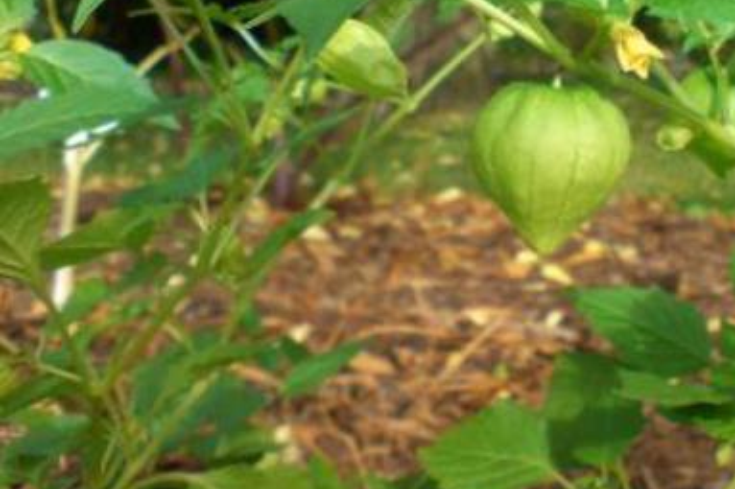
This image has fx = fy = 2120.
To pick up the small green fruit at (549, 158), how wide is it across? Measure in centimetres. No need to be exact. Just the number.
4
